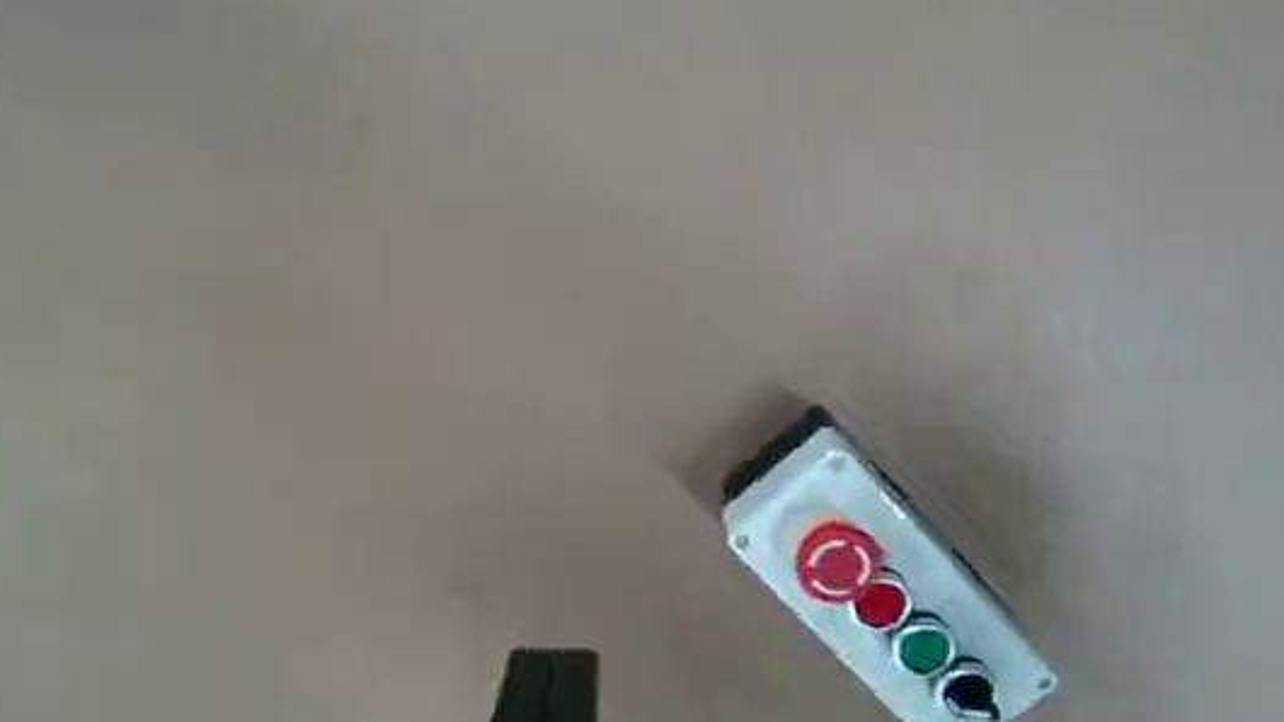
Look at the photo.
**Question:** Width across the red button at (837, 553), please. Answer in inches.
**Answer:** 1.5

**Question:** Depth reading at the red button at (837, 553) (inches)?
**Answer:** 16.5

